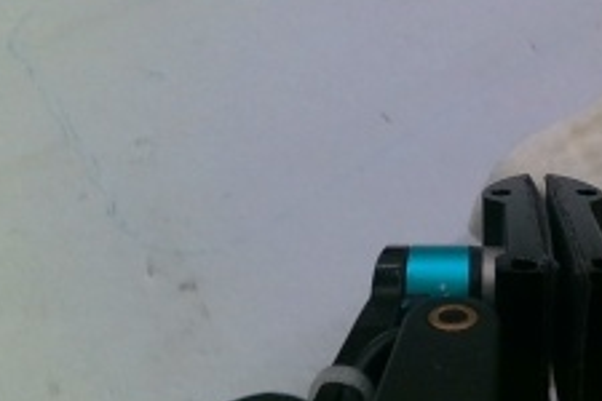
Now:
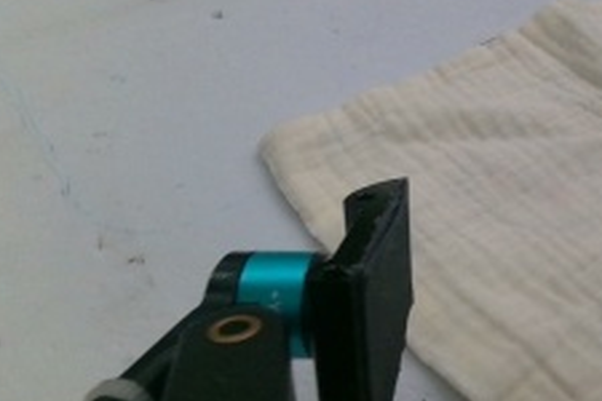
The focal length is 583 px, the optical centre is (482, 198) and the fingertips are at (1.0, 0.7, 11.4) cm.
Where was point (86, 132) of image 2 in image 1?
[128, 140]
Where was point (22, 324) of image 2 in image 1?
[78, 367]
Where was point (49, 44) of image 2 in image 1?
[86, 41]
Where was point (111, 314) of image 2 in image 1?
[166, 350]
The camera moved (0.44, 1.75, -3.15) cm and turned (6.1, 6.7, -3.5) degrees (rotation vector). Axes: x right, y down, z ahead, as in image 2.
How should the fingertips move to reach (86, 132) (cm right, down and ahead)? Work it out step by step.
In image 1: (128, 140)
Lens distortion: small
Without the rotation = (128, 140) rotated by (-6.1, -6.7, 3.5) degrees = (33, 175)
Parallax in x = 33 - 86 = -53 px
Pixels from centre = 33 - 482 = -449 px
Depth = (focal length * move right - pixels from centre * move ahead) / parallax = (583 * 0.44 - (-449) * (-3.15)) / (-53) = (256.52 - 1414.35) / (-53) = -1157.83 / (-53) = 21.8 cm
Right of the camera ~ -15.0 cm
Down from the camera ~ -2.5 cm
From the fingertips = (right, down, depth) - fingertips = (-15.0, -2.5, 21.8) - (1.0, 0.7, 11.4) = (-16.0, -3.2, 10.4) cm
Is that point where the fingertips would close? no
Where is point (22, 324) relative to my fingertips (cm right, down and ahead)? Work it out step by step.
In image 1: (78, 367)
Lens distortion: small
Without the rotation = (78, 367) rotated by (-6.1, -6.7, 3.5) degrees = (-64, 426)
Parallax in y = 426 - 324 = 102 px
Pixels from centre = 426 - 198 = 228 px
Depth = (focal length * move down - pixels from centre * move ahead) / parallax = (583 * 1.75 - 228 * (-3.15)) / 102 = (1020.25 - (-718.2)) / 102 = 1738.45 / 102 = 17.0 cm
Right of the camera = (x - centre x) * depth / focal length = (22 - 482) * 17.0 / 583 = -13.4 cm
Down from the camera = (y - centre y) * depth / focal length = (324 - 198) * 17.0 / 583 = 3.7 cm
From the fingertips = (right, down, depth) - fingertips = (-13.4, 3.7, 17.0) - (1.0, 0.7, 11.4) = (-14.4, 3.0, 5.6) cm
Is that point where the fingertips would close? no
